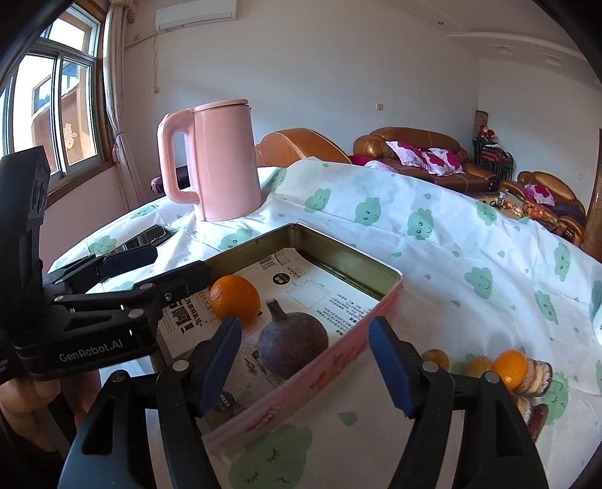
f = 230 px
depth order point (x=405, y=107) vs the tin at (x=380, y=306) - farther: point (x=405, y=107)
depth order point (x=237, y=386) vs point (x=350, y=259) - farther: point (x=350, y=259)
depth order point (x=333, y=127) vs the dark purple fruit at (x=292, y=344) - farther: point (x=333, y=127)
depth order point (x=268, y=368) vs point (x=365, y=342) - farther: point (x=365, y=342)
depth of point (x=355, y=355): 17 cm
